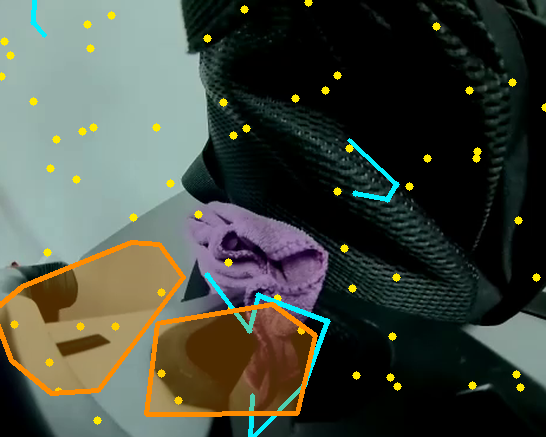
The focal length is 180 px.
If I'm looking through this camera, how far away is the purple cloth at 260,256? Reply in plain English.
Looks like 96 mm.
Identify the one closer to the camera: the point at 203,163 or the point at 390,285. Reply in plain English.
It's the point at 390,285.
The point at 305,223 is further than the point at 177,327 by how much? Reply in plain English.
I'd say 37 mm.
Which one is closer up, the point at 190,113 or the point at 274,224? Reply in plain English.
The point at 274,224 is in front.
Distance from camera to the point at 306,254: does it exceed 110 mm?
No
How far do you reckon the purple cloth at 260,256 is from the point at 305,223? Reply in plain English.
Approximately 30 mm.
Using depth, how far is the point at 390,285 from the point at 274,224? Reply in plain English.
Approximately 64 mm.
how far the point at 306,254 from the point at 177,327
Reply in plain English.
I get 64 mm.
